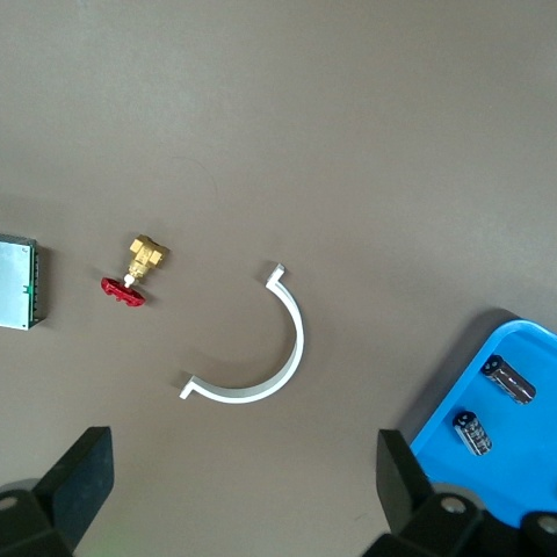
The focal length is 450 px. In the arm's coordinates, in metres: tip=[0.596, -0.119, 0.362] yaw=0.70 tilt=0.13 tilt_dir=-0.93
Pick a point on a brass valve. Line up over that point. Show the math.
Brass valve: at (149, 254)
Spot straight below the gripper: (266, 269)
Error right in the picture: about -0.128 m
Error up in the picture: about 0.024 m
Picture right, in the arm's axes = (cos(yaw), sin(yaw)) = (cos(0.70), sin(0.70)) = (0.765, 0.644)
Picture up, in the arm's axes = (-sin(yaw), cos(yaw)) = (-0.644, 0.765)
Move = error right * picture right + error up * picture up = -0.128 * (0.765, 0.644) + 0.024 * (-0.644, 0.765) = (-0.113, -0.064) m
Target = tip + move = (0.596, -0.119) + (-0.113, -0.064) = (0.483, -0.183) m
Length of the move = sqrt((-0.113)^2 + (-0.064)^2) = 0.130 m
Lined up before the move (within 0.02 m)? 0.130 >= 0.02, so no
